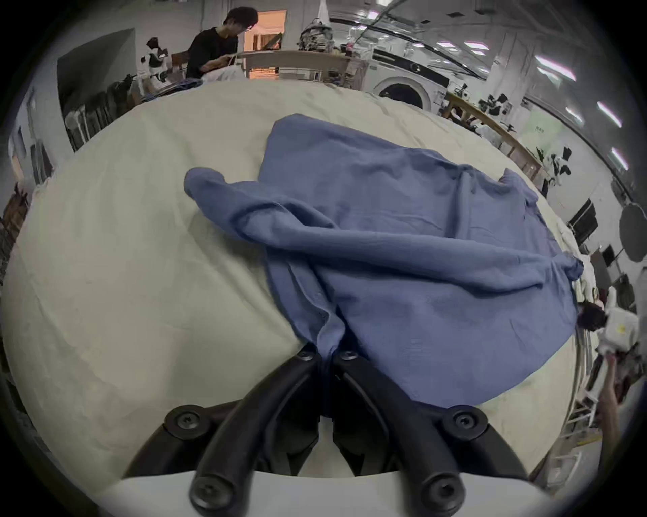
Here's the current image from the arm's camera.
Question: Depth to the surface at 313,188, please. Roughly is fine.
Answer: Approximately 18 cm.

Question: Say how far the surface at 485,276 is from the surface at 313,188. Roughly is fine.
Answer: Around 20 cm, point to point.

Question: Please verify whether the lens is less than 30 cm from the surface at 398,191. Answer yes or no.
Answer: Yes.

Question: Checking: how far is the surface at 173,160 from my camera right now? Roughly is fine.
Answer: Roughly 15 cm from the viewpoint.

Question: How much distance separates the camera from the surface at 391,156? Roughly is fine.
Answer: Estimated at 23 cm.

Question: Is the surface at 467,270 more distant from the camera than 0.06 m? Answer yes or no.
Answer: Yes.

